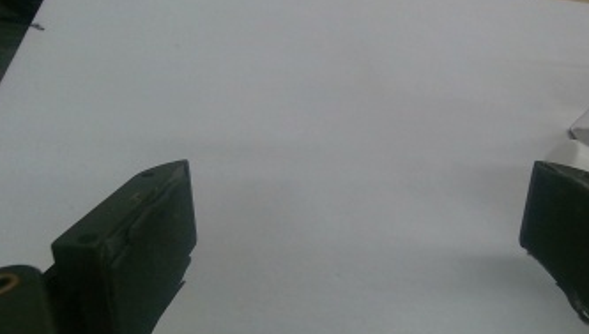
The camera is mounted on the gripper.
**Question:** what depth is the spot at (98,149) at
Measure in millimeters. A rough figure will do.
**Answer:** roughly 187 millimeters

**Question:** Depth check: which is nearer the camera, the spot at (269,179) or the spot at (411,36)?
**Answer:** the spot at (269,179)

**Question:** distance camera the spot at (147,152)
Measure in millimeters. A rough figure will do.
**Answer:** roughly 190 millimeters

